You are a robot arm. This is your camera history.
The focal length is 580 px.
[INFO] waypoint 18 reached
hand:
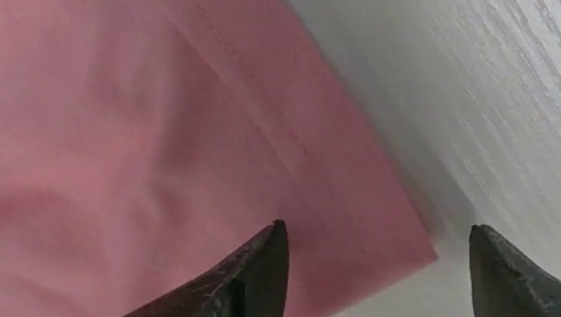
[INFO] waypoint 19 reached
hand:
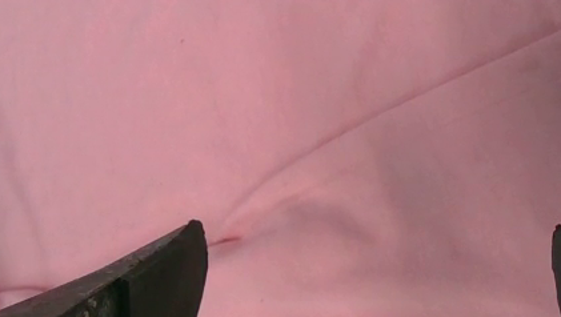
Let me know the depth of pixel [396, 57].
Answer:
Roughly 198 mm from the viewpoint.
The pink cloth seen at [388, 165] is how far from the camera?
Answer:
205 mm.
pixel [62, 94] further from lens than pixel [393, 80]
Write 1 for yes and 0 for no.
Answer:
1
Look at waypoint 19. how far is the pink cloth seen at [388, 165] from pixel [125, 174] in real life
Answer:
Roughly 146 mm in a straight line.
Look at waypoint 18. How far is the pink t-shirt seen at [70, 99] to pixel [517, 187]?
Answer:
I'd say 116 mm.
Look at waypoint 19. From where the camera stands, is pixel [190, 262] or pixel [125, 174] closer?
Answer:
It looks like pixel [190, 262] is nearer.
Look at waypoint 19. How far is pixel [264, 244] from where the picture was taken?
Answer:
I'd estimate 248 mm.
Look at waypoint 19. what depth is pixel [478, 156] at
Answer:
Depth: 182 mm.
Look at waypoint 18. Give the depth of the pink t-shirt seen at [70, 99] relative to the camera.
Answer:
Its depth is about 157 mm.
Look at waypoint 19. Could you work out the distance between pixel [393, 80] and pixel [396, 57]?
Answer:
~8 mm
